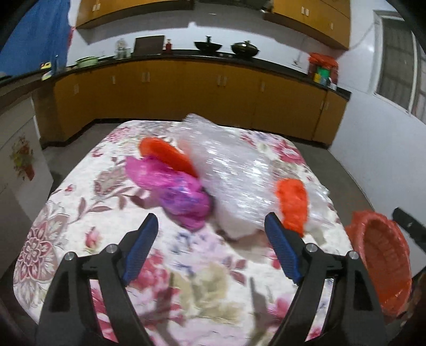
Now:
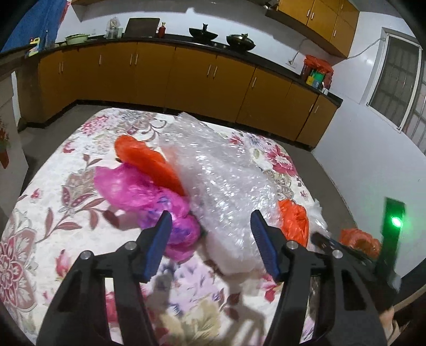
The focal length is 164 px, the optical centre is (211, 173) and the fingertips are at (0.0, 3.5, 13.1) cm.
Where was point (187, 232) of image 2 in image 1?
[200, 203]
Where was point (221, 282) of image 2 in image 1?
[229, 249]
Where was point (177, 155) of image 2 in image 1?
[190, 145]
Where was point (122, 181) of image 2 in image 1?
[147, 168]
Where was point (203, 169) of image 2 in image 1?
[211, 155]
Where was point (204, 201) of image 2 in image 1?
[213, 178]
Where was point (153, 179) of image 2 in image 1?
[171, 165]
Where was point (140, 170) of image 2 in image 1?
[161, 160]
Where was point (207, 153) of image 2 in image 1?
[213, 142]
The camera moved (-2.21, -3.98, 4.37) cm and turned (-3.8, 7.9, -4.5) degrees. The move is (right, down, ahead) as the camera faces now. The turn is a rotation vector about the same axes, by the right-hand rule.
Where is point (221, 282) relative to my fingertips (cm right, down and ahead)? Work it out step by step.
Same point in image 1: (229, 249)
Lens distortion: too large to triangulate
Estimated depth ≈ 15.5 cm
Right of the camera ≈ 1.1 cm
Down from the camera ≈ 12.3 cm
Offset = (right, down, depth) - fingertips = (1.1, 12.3, 15.5) - (0.0, 3.5, 13.1) = (1.1, 8.8, 2.4) cm
If I closed now, would that point be between the fingertips? no
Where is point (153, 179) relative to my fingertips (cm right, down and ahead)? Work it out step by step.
Same point in image 1: (171, 165)
Lens distortion: small
Corrected for the turn = (171, 165) rotated by (3.8, -7.9, 4.5) degrees = (147, 149)
Parallax in y = 149 - 179 = -30 px
Pixels from centre = 149 - 173 = -24 px
Depth = (focal length * move down - pixels from centre * move ahead) / parallax = (164 * (-3.98) - (-24) * 4.37) / (-30) = (-652.72 - (-104.88)) / (-30) = -547.84 / (-30) = 18.3 cm
Right of the camera ≈ -6.9 cm
Down from the camera ≈ 0.7 cm
Offset = (right, down, depth) - fingertips = (-6.9, 0.7, 18.3) - (0.0, 3.5, 13.1) = (-6.9, -2.8, 5.2) cm
If I closed now, would that point be between the fingertips? no
